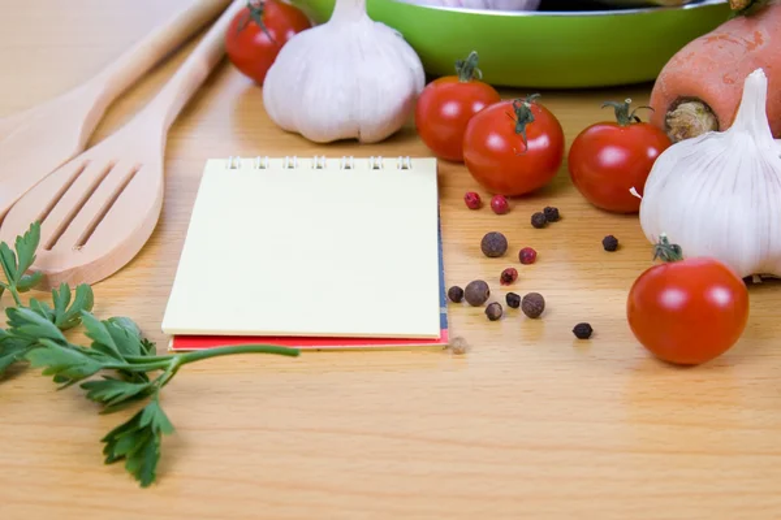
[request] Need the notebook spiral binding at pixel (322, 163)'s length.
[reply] 69 mm.
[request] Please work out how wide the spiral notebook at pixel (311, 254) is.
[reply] 89 mm.
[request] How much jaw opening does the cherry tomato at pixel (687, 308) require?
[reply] 36 mm.
